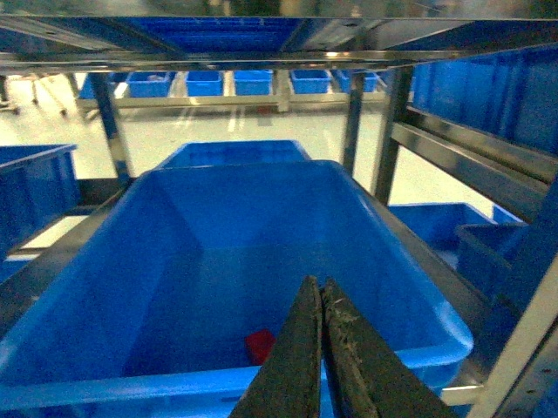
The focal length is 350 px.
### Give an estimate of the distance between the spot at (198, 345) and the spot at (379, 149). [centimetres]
About 77.4 cm

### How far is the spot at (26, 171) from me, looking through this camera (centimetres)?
About 76.3 cm

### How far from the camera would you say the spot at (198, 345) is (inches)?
About 18.2 in

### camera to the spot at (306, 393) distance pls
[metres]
About 0.063 m

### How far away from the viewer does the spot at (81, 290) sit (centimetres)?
About 32.4 cm

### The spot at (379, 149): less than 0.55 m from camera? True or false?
False

